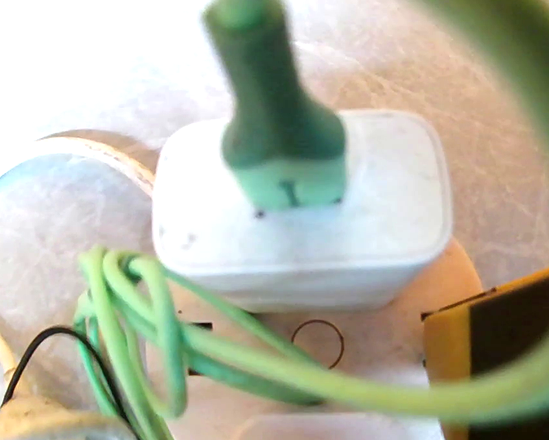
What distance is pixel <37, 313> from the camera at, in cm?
About 16.0 cm.
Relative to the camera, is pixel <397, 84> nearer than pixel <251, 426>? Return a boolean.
False
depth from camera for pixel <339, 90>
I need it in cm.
About 16.9 cm.
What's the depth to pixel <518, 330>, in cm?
About 6.3 cm.
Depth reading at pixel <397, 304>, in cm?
About 12.1 cm.
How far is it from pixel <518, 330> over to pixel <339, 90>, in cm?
About 12.8 cm.
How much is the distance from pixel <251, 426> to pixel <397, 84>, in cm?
About 14.8 cm.
